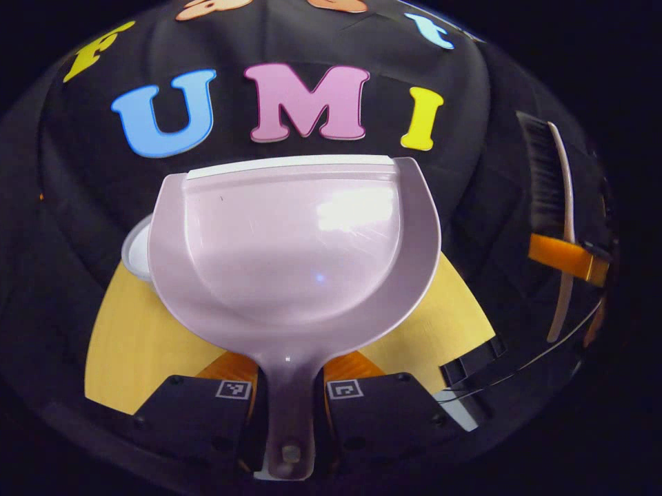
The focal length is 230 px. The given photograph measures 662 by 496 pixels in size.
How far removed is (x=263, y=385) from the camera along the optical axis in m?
0.077

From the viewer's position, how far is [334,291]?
5.23 inches

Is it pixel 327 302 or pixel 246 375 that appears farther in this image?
pixel 327 302

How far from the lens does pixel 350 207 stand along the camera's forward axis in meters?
0.139

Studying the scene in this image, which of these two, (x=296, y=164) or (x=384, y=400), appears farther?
(x=296, y=164)

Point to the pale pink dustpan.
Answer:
(295, 248)

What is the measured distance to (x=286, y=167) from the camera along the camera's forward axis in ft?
0.414

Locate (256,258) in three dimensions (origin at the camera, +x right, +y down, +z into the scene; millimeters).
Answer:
(-45, 7, 130)

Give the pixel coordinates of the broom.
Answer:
(557,206)

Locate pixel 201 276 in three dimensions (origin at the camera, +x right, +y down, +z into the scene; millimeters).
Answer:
(-82, 21, 122)

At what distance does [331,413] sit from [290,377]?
0.040 metres

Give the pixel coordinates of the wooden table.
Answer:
(136,344)

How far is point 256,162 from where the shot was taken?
0.404ft

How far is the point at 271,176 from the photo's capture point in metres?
0.126

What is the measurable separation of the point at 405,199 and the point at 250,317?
5.24 inches

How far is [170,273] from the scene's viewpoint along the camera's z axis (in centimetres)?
10.3

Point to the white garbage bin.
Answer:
(135,248)

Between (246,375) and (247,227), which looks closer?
(246,375)

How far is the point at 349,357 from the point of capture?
0.328ft

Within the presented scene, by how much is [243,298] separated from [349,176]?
111 millimetres

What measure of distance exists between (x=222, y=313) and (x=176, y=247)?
0.057 metres
